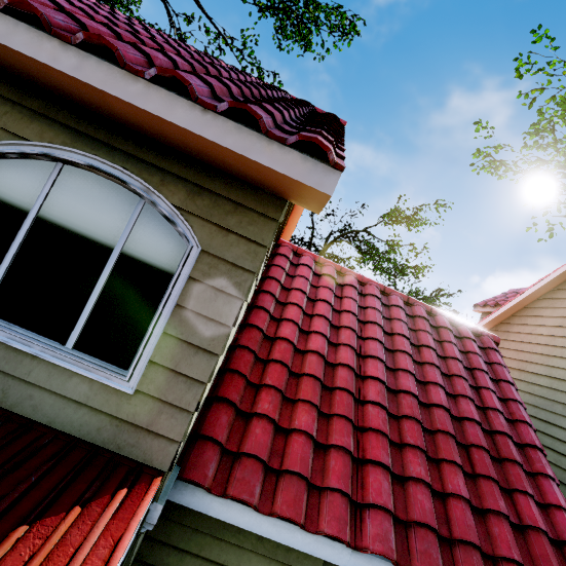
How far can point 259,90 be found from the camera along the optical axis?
4204 mm

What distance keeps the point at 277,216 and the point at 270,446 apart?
2.56 metres

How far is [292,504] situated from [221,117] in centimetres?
358

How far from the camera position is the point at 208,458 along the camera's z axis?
334 centimetres

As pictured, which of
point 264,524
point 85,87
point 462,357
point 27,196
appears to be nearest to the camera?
point 85,87

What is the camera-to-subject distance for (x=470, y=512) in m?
3.97

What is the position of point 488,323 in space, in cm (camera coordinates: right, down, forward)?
(625, 121, 997)

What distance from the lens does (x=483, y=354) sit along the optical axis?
6.66 metres

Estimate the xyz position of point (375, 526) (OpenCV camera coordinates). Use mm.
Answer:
(965, 2543, 3445)

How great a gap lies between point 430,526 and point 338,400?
163 cm

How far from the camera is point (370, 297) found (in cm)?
658

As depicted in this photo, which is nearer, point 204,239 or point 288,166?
point 288,166

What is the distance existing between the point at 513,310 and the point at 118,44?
10.8 m

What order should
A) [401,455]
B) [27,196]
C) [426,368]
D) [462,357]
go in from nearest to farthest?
1. [27,196]
2. [401,455]
3. [426,368]
4. [462,357]

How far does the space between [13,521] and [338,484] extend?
2873mm

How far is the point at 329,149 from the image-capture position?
240 centimetres

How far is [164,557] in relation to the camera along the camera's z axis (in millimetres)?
3604

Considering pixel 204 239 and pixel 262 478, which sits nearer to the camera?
pixel 204 239

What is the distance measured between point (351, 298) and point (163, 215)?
426 cm

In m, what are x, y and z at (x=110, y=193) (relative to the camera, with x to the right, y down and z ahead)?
(-1.48, -0.77, 2.81)

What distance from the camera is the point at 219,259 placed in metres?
2.81

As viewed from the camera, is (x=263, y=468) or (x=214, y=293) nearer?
(x=214, y=293)

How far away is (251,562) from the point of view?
3.68 metres
